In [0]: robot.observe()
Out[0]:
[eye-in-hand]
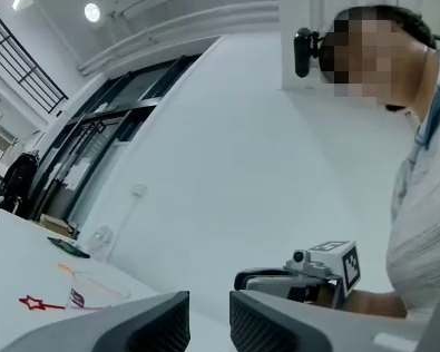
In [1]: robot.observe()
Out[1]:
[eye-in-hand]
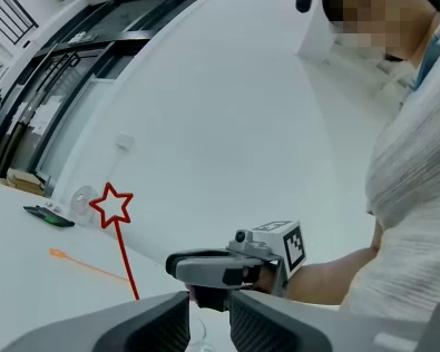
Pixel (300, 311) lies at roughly 0.06 m from the camera.
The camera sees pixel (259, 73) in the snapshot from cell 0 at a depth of 1.64 m.
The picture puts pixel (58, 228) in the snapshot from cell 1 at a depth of 0.43 m.
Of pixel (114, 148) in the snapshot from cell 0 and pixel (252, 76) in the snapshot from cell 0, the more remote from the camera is pixel (114, 148) in the snapshot from cell 0.
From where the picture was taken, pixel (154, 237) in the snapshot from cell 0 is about 0.86 m away.
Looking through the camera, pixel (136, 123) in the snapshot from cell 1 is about 0.97 m away.
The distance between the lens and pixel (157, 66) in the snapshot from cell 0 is 3.79 m.
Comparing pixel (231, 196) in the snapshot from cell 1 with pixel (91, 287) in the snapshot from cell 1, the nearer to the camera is pixel (91, 287) in the snapshot from cell 1.
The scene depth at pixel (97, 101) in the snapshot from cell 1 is 1.55 m.
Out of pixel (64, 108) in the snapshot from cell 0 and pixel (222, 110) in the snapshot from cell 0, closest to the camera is pixel (222, 110) in the snapshot from cell 0.
